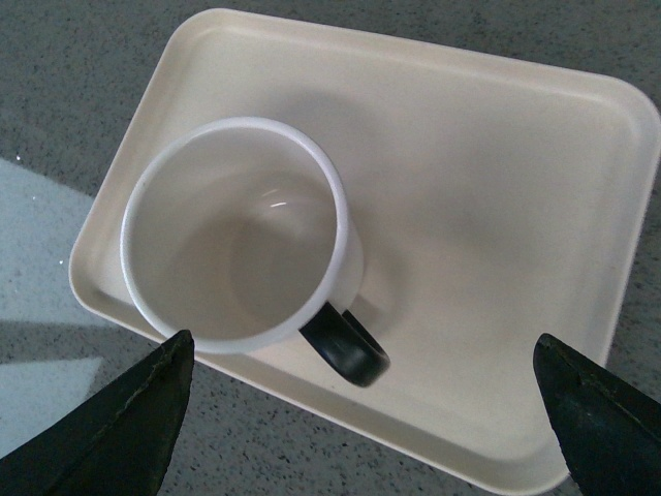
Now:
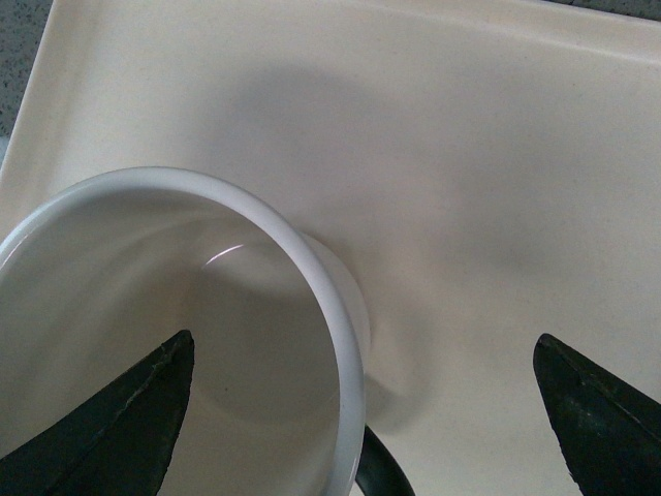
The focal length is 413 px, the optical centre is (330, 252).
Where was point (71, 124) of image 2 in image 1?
[164, 129]
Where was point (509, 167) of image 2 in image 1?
[464, 157]
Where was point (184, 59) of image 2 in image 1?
[245, 88]
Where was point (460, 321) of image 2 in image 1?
[428, 259]
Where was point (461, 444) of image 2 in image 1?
[427, 345]
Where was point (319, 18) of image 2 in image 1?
[338, 63]
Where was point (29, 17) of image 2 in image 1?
[142, 63]
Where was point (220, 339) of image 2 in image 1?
[257, 271]
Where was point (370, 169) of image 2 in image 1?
[368, 158]
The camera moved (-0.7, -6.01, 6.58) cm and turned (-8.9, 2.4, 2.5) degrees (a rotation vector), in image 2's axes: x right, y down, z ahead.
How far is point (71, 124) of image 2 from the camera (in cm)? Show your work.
Match in image 1: (164, 129)
Lens distortion: small
Without the rotation = (164, 129) rotated by (8.9, -2.4, -2.5) degrees = (125, 61)
Shift in y = 61 - 124 = -63 px
Pixels from centre = 61 - 252 = -191 px
Depth = (focal length * move down - pixels from centre * move ahead) / shift = (413 * (-6.01) - (-191) * 6.58) / (-63) = (-2482.13 - (-1256.78)) / (-63) = -1225.35 / (-63) = 19.4 cm
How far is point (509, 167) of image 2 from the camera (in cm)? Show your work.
Match in image 1: (464, 157)
Lens distortion: small
Without the rotation = (464, 157) rotated by (8.9, -2.4, -2.5) degrees = (446, 82)
Shift in y = 82 - 167 = -85 px
Pixels from centre = 82 - 252 = -170 px
Depth = (focal length * move down - pixels from centre * move ahead) / shift = (413 * (-6.01) - (-170) * 6.58) / (-85) = (-2482.13 - (-1118.6)) / (-85) = -1363.53 / (-85) = 16.0 cm
